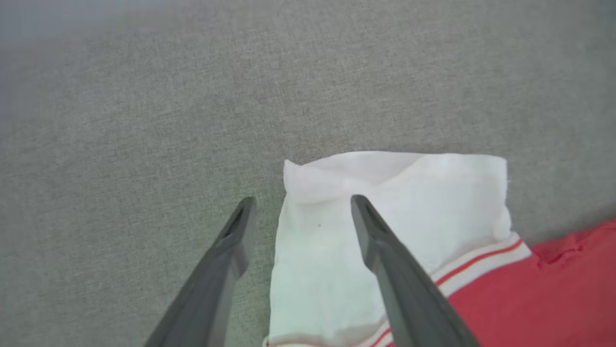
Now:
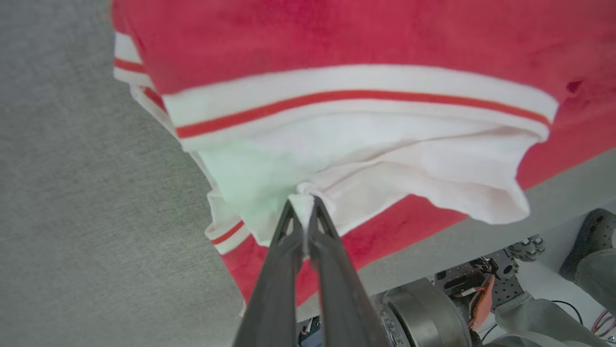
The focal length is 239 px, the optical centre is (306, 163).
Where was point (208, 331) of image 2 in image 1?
out of view
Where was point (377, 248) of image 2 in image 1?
out of view
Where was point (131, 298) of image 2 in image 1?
out of view
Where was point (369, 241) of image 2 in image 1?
out of view
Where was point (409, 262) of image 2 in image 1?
out of view
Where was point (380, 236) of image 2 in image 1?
out of view
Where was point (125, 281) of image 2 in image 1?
out of view
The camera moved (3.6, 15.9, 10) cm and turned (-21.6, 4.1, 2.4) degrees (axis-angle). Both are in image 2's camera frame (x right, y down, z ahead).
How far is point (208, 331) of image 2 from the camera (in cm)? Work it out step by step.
In image 1: out of view, so can't triangulate
Estimated depth ≈ 18.7 cm
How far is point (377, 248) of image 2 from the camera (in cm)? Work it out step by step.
In image 1: out of view, so can't triangulate
Estimated depth ≈ 15.6 cm
